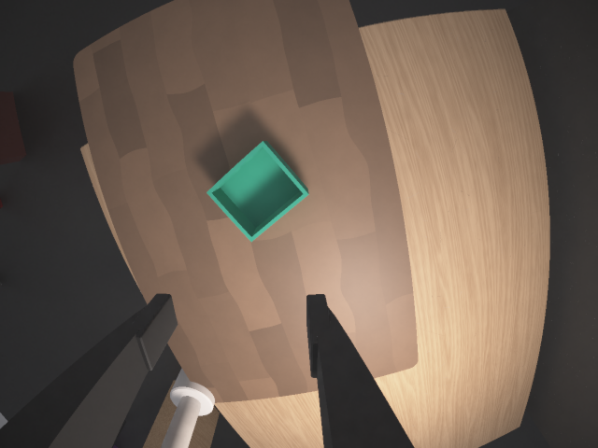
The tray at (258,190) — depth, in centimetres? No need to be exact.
39 cm.

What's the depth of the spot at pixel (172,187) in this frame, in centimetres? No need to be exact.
39 cm.

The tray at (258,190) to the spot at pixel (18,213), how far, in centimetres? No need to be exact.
165 cm.

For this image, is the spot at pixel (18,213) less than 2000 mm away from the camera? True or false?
True.

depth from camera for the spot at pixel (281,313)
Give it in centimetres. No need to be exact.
44 cm.

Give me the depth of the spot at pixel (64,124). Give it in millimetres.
1001 mm.

